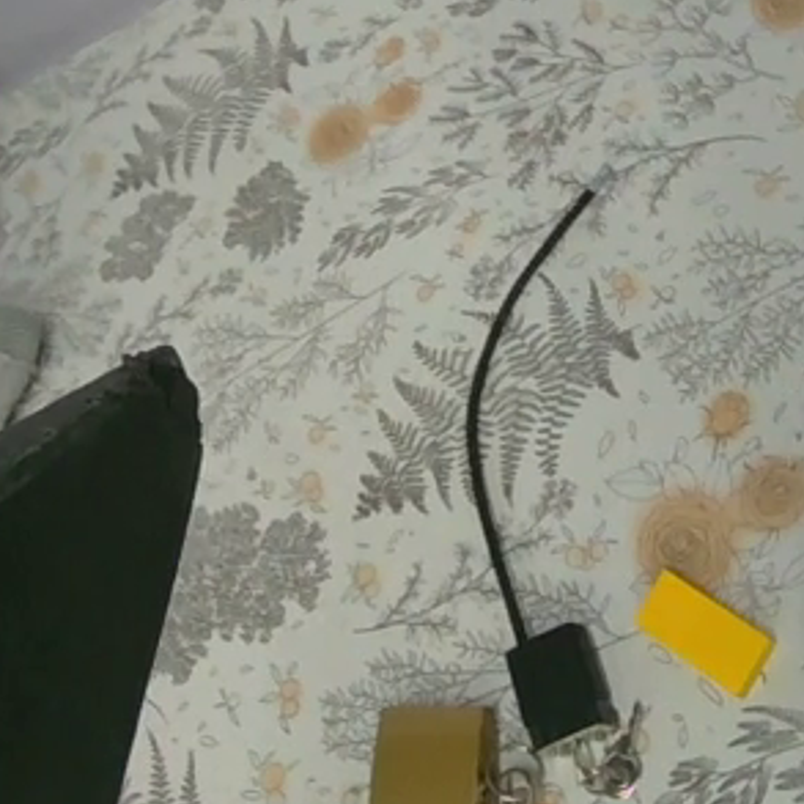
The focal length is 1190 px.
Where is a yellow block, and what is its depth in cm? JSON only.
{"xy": [698, 627], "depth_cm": 45.4}
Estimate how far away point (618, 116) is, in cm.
59.1
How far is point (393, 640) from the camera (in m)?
0.52
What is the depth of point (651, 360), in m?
0.53
